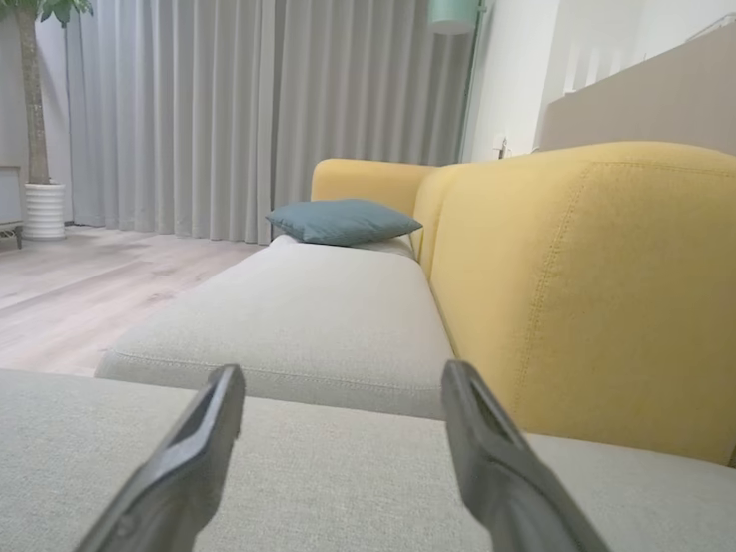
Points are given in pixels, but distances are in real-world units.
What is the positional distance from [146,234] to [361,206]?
103.17 inches

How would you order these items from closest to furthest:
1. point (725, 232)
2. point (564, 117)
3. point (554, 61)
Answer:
point (725, 232)
point (564, 117)
point (554, 61)

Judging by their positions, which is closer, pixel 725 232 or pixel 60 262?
pixel 725 232

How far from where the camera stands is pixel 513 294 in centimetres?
63.6

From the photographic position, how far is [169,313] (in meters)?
0.82

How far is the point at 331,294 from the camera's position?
3.313ft

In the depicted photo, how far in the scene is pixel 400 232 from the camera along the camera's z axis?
75.01 inches

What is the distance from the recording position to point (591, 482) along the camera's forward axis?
1.345 feet

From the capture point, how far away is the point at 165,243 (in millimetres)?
3514

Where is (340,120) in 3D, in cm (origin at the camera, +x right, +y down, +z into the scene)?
(-21.6, -114.1, 380.6)

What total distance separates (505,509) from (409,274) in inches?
52.83

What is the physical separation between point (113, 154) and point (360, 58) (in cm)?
203.5

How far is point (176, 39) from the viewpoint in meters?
3.72

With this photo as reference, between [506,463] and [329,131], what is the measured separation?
12.850ft

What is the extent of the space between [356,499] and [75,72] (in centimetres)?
443.3

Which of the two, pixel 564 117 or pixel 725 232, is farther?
pixel 564 117

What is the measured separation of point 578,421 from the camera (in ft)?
1.97

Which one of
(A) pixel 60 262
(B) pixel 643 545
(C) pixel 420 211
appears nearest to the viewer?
(B) pixel 643 545

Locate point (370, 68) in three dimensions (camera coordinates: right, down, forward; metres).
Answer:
(0.012, -1.474, 3.734)

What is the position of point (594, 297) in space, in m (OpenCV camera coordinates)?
(0.257, 0.026, 0.577)

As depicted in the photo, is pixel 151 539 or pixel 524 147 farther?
pixel 524 147

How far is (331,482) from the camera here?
1.162ft

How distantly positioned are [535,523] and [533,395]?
58.6 centimetres
